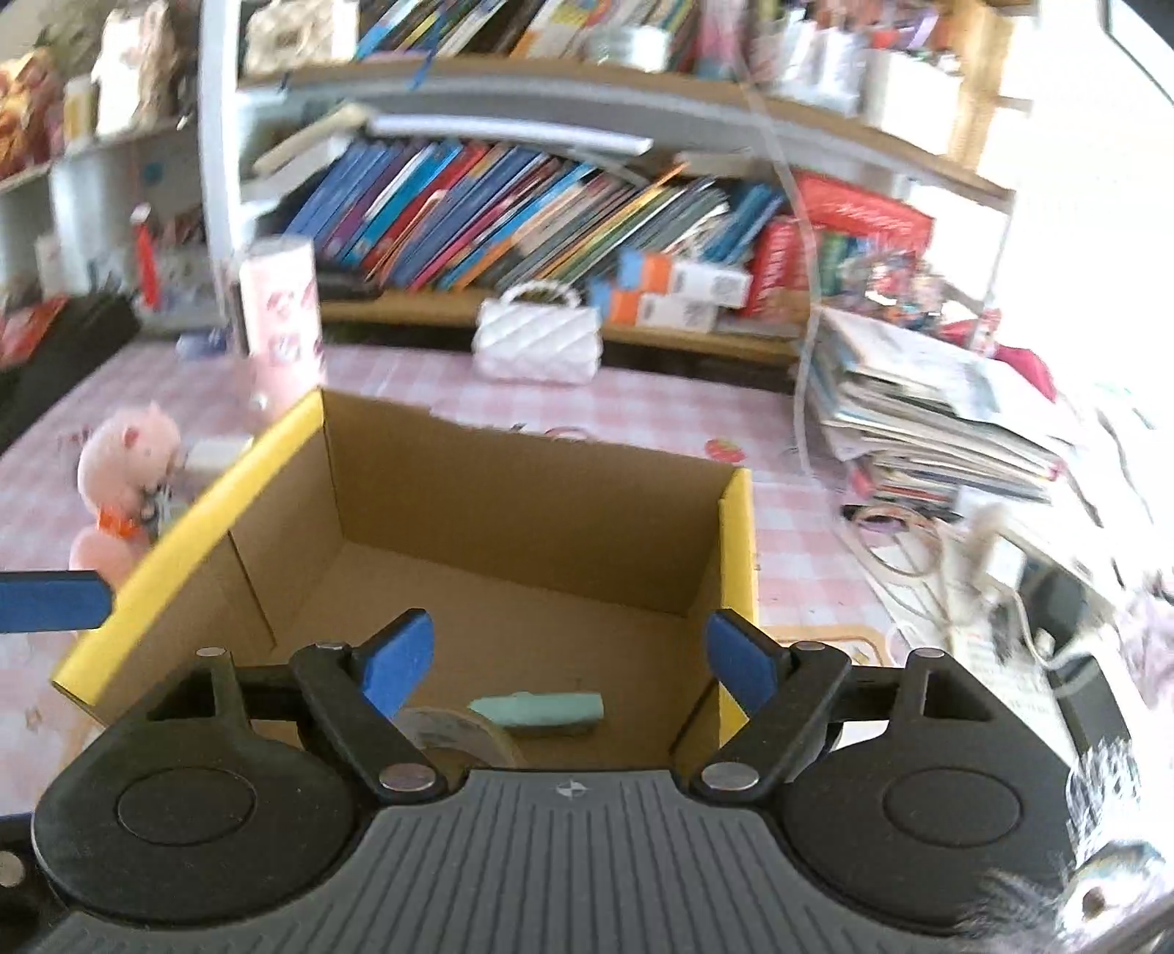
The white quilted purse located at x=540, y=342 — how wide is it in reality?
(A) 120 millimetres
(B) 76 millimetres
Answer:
(A)
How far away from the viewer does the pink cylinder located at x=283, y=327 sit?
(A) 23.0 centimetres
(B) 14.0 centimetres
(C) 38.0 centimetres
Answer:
(C)
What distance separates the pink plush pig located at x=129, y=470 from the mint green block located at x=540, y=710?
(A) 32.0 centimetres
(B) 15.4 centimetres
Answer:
(A)
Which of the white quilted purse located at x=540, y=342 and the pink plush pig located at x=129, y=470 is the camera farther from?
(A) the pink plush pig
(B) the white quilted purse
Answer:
(B)
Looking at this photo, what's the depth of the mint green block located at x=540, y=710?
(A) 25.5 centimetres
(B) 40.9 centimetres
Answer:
(A)
